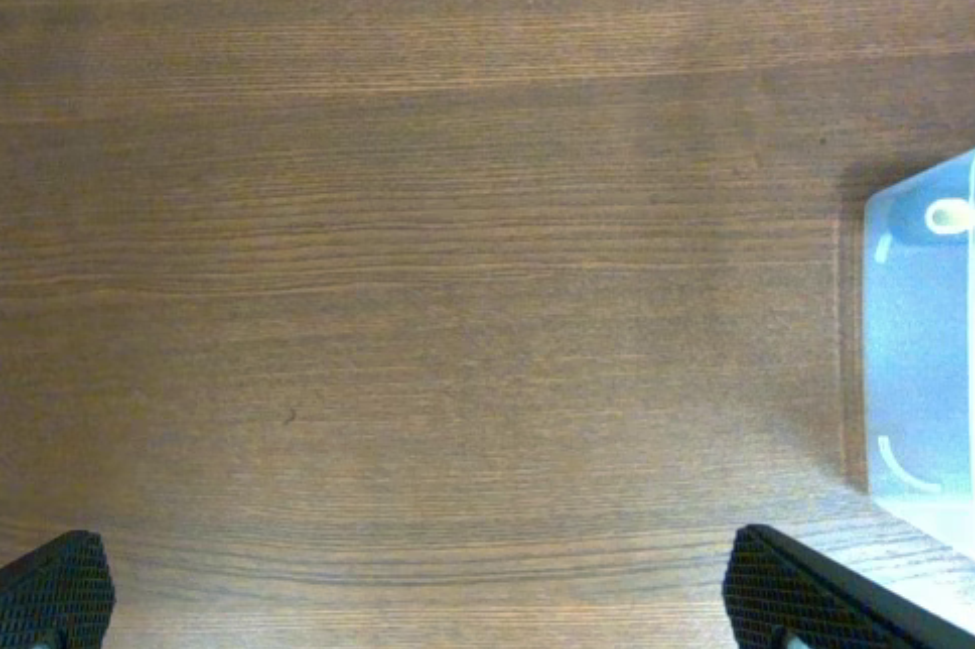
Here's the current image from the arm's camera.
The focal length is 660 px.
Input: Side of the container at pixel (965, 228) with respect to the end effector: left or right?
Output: Right.
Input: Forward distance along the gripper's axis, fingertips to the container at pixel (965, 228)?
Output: Approximately 17.0 cm.
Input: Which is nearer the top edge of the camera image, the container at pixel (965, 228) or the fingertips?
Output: The container at pixel (965, 228).
